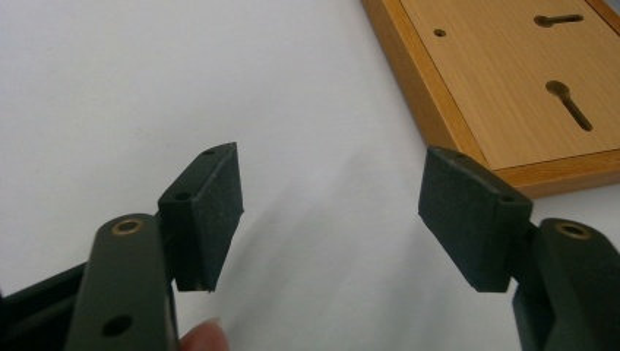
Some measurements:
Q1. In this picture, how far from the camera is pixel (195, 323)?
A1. 4.3 inches

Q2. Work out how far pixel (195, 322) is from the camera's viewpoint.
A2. 4.3 inches

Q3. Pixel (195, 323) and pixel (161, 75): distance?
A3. 4.8 inches

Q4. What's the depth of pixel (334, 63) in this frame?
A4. 6.8 inches

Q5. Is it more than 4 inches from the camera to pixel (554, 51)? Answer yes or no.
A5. yes

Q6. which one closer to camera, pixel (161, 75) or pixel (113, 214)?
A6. pixel (113, 214)

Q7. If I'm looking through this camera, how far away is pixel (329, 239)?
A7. 5.0 inches

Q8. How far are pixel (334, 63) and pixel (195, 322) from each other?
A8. 5.5 inches

